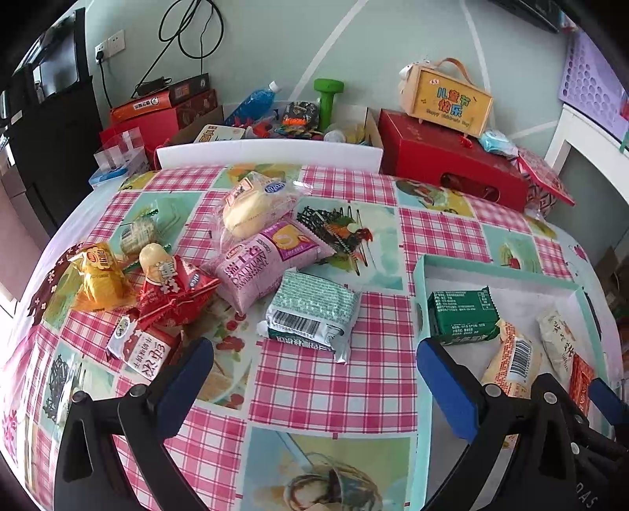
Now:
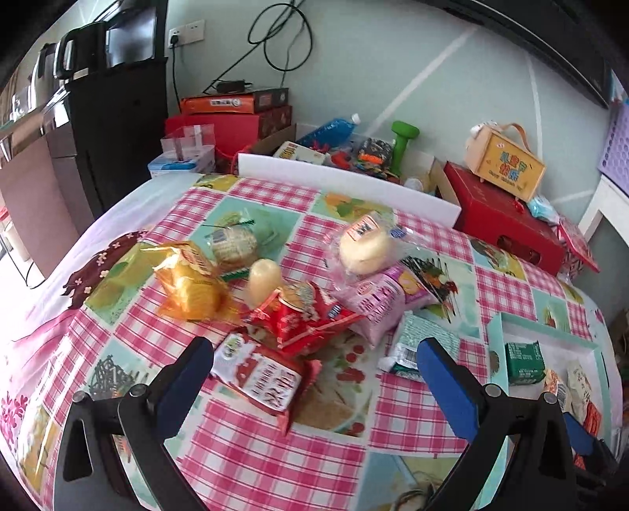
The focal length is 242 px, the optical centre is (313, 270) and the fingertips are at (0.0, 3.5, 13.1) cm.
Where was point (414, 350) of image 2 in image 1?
[288, 311]
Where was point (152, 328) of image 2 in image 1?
[84, 324]
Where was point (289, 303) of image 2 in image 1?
[151, 279]
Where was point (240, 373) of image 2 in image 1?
[126, 349]
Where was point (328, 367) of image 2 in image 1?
[208, 337]
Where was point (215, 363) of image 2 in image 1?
[110, 343]
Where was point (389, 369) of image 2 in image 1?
[268, 335]
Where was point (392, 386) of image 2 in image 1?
[276, 354]
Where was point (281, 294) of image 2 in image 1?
[147, 272]
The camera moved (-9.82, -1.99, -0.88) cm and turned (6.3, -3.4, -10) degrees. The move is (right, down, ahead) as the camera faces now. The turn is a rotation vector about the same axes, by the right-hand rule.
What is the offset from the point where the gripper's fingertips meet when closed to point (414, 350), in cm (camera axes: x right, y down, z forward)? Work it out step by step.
In image 1: (288, 311)
Lens distortion: too large to triangulate
Estimated depth ≈ 18.0 cm
Right of the camera ≈ 8.4 cm
Down from the camera ≈ 6.6 cm
Offset = (right, down, depth) − fingertips = (8.4, 6.6, 18.0) − (0.0, 3.5, 13.1) = (8.4, 3.1, 4.9) cm
Between the fingers? no
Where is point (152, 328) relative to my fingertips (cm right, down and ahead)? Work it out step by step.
In image 1: (84, 324)
Lens distortion: too large to triangulate
Estimated depth ≈ 18.9 cm
Right of the camera ≈ -15.3 cm
Down from the camera ≈ 5.5 cm
Offset = (right, down, depth) − fingertips = (-15.3, 5.5, 18.9) − (0.0, 3.5, 13.1) = (-15.3, 2.0, 5.8) cm
Between the fingers? no
